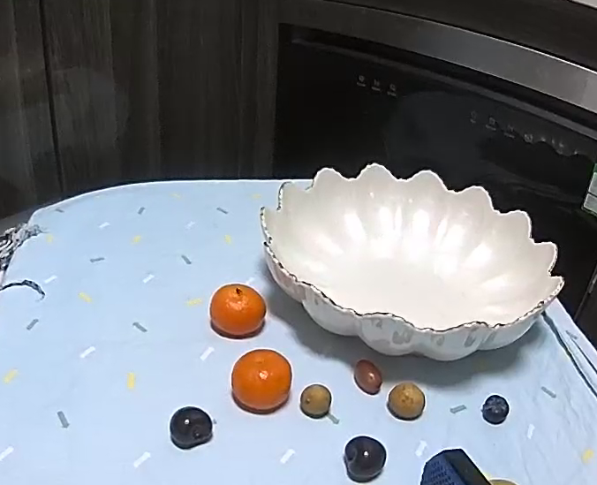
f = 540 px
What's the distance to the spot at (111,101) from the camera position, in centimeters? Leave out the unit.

73.2

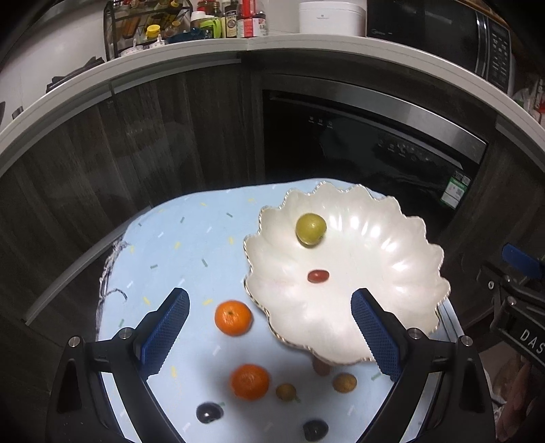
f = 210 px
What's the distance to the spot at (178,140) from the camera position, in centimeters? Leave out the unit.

46.7

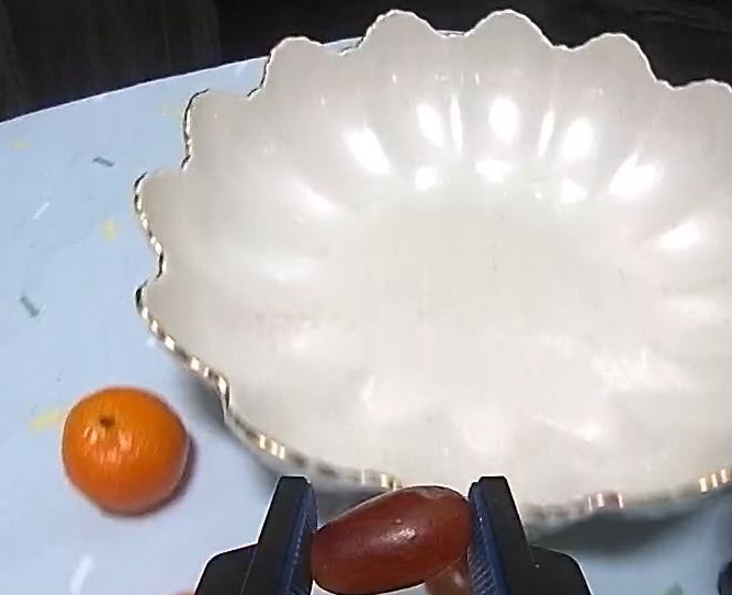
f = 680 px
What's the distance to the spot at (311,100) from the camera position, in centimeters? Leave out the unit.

32.7

